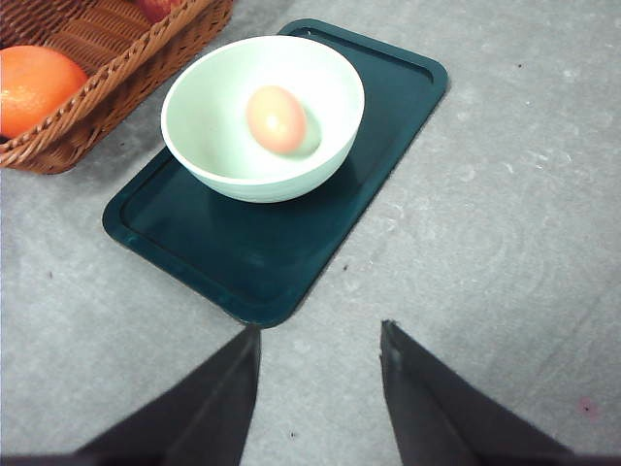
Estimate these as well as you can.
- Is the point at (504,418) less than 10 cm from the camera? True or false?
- True.
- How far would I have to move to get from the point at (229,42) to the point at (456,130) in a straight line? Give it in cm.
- About 23.1 cm.
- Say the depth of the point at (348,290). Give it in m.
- About 0.288 m.
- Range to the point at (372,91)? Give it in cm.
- About 37.0 cm.
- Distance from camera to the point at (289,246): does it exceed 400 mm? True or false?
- False.
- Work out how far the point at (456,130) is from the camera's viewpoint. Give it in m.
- About 0.347 m.
